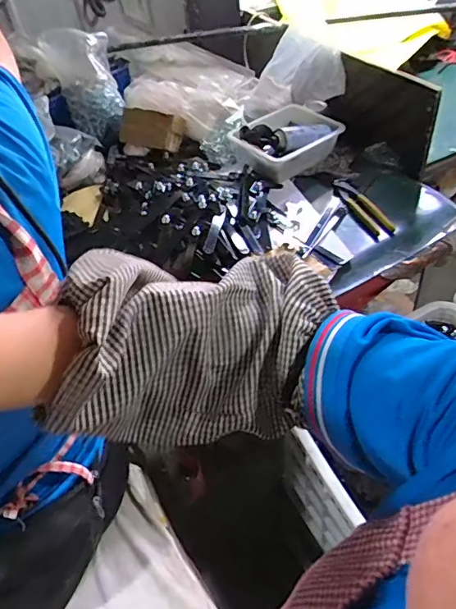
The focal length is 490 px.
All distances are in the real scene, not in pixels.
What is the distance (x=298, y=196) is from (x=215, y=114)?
350 millimetres

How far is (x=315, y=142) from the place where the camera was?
3.929 ft

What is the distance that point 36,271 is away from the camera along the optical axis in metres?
0.402

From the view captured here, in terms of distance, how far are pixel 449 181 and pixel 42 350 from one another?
2.188 meters

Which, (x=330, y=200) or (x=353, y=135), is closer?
(x=330, y=200)

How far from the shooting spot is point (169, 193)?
1.070 metres

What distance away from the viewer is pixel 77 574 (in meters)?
0.633

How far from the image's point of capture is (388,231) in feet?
3.392

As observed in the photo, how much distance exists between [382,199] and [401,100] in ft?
0.985

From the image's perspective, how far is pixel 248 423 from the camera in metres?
0.320

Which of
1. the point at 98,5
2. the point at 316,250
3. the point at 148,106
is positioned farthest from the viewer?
the point at 98,5

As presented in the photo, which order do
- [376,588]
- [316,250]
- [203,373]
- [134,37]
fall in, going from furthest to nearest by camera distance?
[134,37] → [316,250] → [203,373] → [376,588]

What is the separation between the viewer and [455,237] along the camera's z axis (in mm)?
1019

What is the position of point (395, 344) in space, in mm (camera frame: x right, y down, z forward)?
(104, 25, 303)

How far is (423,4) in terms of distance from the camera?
2.190 meters

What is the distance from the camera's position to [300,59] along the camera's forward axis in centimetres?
128.4

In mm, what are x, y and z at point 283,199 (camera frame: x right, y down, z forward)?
(125, -236, 1104)

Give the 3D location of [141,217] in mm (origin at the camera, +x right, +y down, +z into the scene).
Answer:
(-183, -185, 1033)

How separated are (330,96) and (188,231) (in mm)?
643

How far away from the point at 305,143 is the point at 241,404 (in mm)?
1010

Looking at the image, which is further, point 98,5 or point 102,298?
point 98,5

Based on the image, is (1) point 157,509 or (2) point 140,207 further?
(2) point 140,207

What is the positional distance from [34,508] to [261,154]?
0.863 metres
